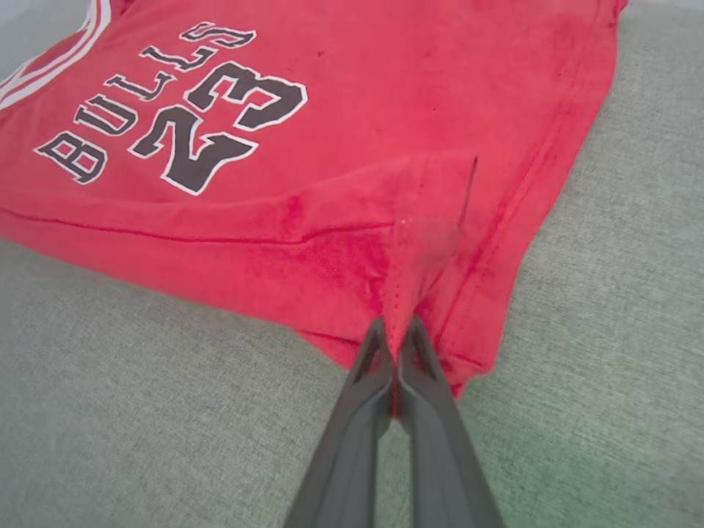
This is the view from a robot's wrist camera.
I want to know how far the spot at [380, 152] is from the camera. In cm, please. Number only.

17.2

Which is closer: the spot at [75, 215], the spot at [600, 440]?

spot at [600, 440]

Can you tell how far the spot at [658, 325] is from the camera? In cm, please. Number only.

11.8

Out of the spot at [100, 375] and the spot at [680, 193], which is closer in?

spot at [680, 193]

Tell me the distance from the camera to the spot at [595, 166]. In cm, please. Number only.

15.1

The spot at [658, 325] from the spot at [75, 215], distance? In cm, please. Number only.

26.9

